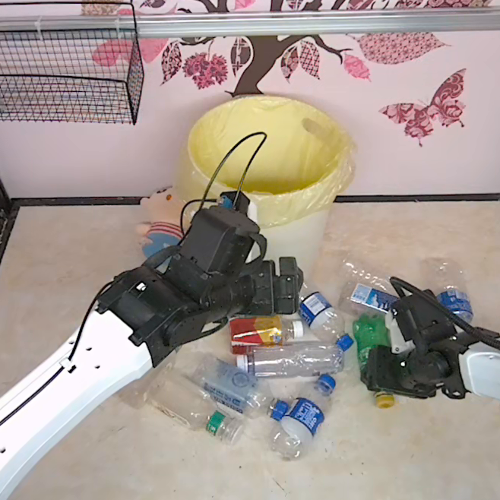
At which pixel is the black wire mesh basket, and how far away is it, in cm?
(77, 74), 81.0 cm
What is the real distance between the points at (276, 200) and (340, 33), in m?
0.377
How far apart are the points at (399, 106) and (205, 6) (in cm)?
44.2
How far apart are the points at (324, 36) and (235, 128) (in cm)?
23.1
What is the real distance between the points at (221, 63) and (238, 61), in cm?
3.2
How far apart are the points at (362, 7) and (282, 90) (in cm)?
21.1
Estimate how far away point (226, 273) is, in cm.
55.0
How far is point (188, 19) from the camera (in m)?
0.947
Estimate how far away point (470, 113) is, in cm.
114.3
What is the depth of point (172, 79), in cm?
105.4
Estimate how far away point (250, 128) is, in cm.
101.8
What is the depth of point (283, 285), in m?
0.652
